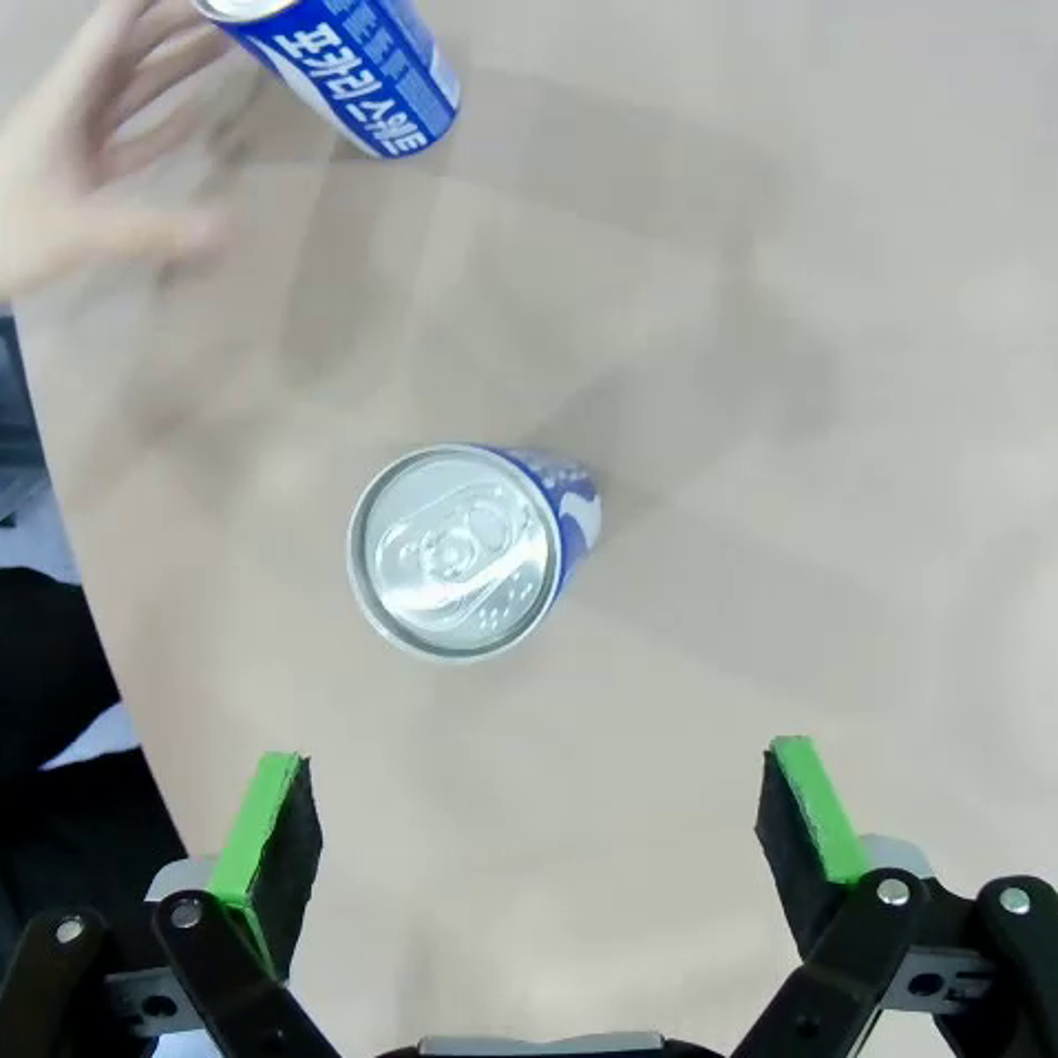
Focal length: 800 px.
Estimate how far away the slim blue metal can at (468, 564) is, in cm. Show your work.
True size ≈ 5.2 cm
Edge pixels: (452, 661), (488, 447)
Size in the image = √((488 − 452)² + (661 − 447)²) = 217 px
Distance = focal length × true size ÷ size in the image = 800 × 5.2 ÷ 217 = 19.2 cm
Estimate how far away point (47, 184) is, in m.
0.231
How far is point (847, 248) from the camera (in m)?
0.283
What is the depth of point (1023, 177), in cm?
26.7
